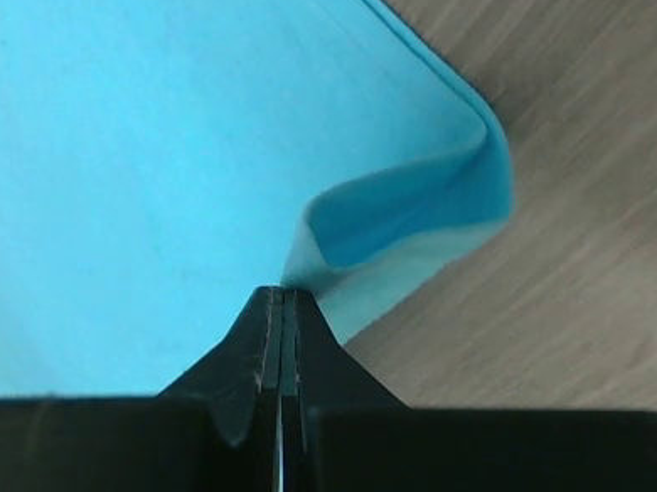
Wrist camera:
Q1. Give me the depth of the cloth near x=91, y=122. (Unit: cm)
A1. 32.0 cm

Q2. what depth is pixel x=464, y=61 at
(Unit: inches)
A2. 8.2 in

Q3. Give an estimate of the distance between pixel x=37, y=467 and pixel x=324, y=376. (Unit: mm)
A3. 61 mm

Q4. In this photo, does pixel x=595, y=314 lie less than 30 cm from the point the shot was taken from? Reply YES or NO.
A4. YES

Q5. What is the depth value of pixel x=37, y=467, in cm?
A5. 3.2 cm

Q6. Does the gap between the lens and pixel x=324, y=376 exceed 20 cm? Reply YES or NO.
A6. NO

